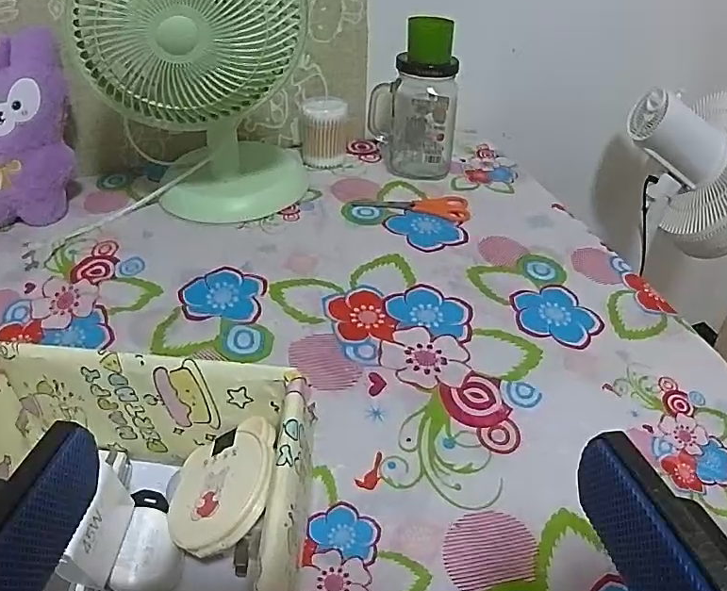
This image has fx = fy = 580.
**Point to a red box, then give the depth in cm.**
Not found.

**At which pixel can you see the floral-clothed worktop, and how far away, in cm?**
[422, 318], 47 centimeters

